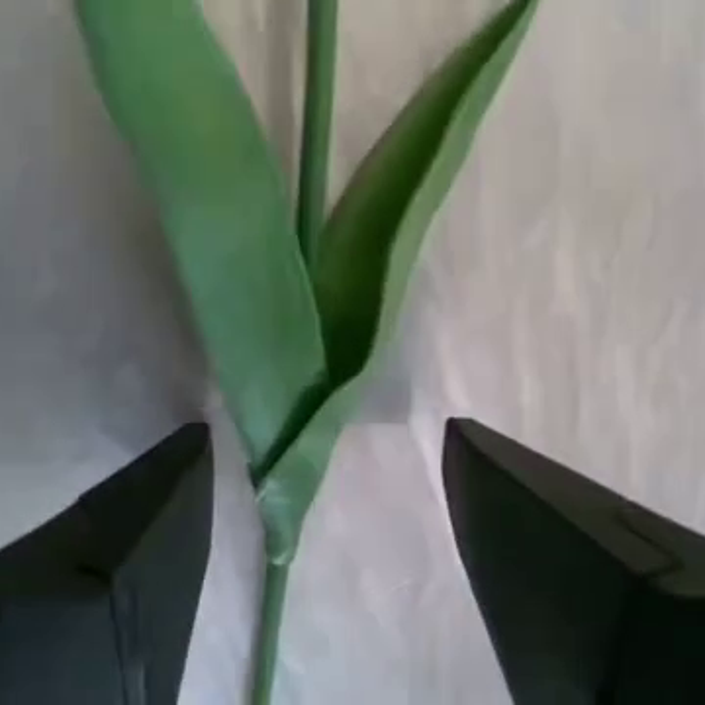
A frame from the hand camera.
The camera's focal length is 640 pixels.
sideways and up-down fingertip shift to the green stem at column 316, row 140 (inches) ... left 0.1, up 2.0
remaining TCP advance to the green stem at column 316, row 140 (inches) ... 0.3
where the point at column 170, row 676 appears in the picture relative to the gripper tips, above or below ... below
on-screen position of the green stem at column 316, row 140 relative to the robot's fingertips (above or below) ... above
